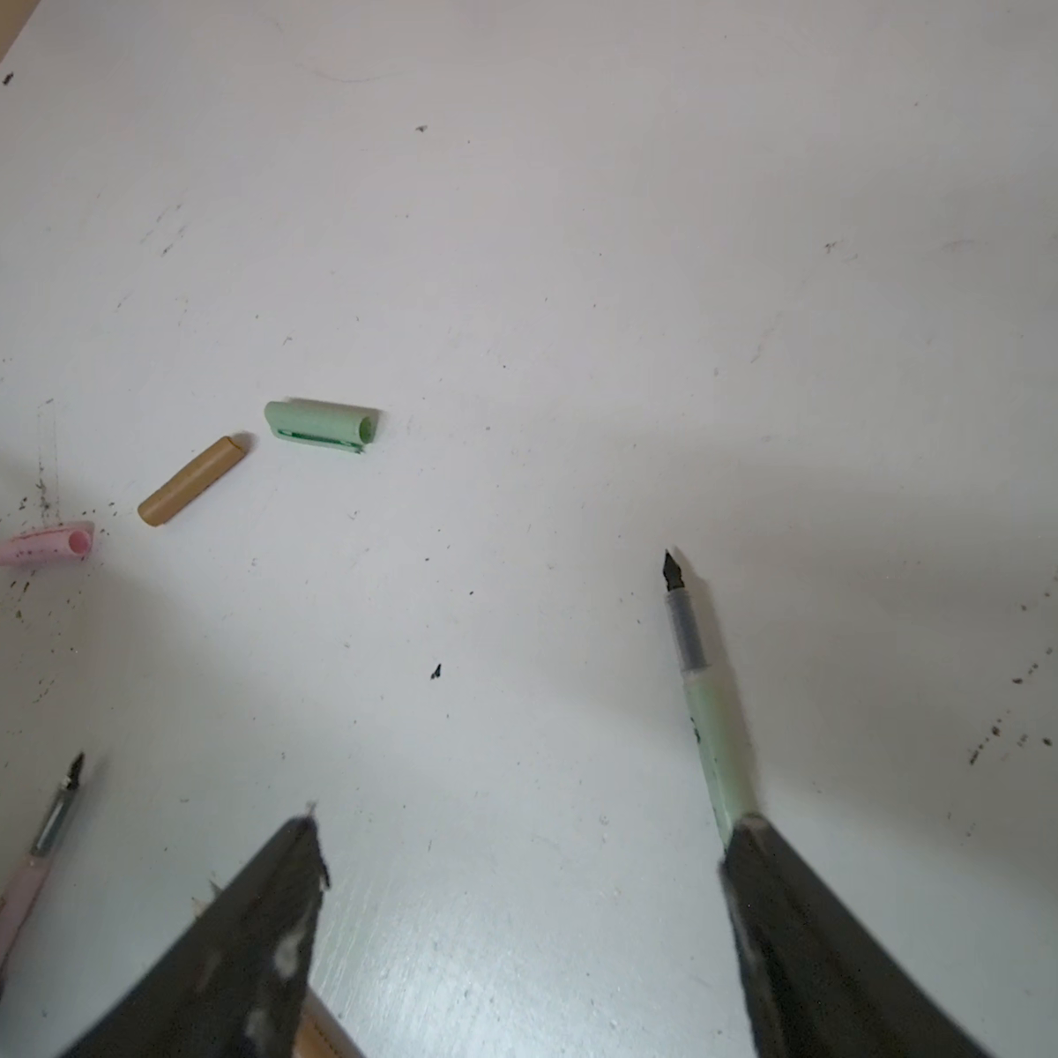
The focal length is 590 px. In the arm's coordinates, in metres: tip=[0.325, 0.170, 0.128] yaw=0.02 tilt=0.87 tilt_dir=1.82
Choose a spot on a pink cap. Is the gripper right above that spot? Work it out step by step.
Pink cap: pixel (63, 541)
Spot straight below the gripper: (609, 801)
Gap right in the image: about -0.269 m
Gap up in the image: about 0.110 m
Image right, in the arm's axes = (cos(yaw), sin(yaw)) = (cos(0.02), sin(0.02)) = (1.000, 0.020)
Image up, in the arm's axes = (-sin(yaw), cos(yaw)) = (-0.020, 1.000)
Move = gap right * image right + gap up * image up = -0.269 * (1.000, 0.020) + 0.110 * (-0.020, 1.000) = (-0.271, 0.105) m
Target = tip + move = (0.325, 0.170) + (-0.271, 0.105) = (0.054, 0.275) m
Length of the move = sqrt((-0.271)^2 + 0.105^2) = 0.291 m
Lined up (within 0.02 m)? 0.291 >= 0.02, so no
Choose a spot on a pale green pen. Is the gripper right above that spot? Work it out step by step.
Pale green pen: pixel (727, 762)
Spot straight below the gripper: (609, 801)
Gap right in the image: about 0.039 m
Gap up in the image: about 0.011 m
Image right, in the arm's axes = (cos(yaw), sin(yaw)) = (cos(0.02), sin(0.02)) = (1.000, 0.020)
Image up, in the arm's axes = (-sin(yaw), cos(yaw)) = (-0.020, 1.000)
Move = gap right * image right + gap up * image up = 0.039 * (1.000, 0.020) + 0.011 * (-0.020, 1.000) = (0.039, 0.012) m
Target = tip + move = (0.325, 0.170) + (0.039, 0.012) = (0.364, 0.182) m
Length of the move = sqrt(0.039^2 + 0.012^2) = 0.041 m
Lined up (within 0.02 m)? 0.041 >= 0.02, so no
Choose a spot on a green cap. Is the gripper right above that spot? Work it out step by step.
Green cap: pixel (304, 420)
Spot straight below the gripper: (609, 801)
Gap right in the image: about -0.132 m
Gap up in the image: about 0.152 m
Image right, in the arm's axes = (cos(yaw), sin(yaw)) = (cos(0.02), sin(0.02)) = (1.000, 0.020)
Image up, in the arm's axes = (-sin(yaw), cos(yaw)) = (-0.020, 1.000)
Move = gap right * image right + gap up * image up = -0.132 * (1.000, 0.020) + 0.152 * (-0.020, 1.000) = (-0.135, 0.149) m
Target = tip + move = (0.325, 0.170) + (-0.135, 0.149) = (0.190, 0.319) m
Length of the move = sqrt((-0.135)^2 + 0.149^2) = 0.201 m
Lined up (within 0.02 m)? 0.201 >= 0.02, so no
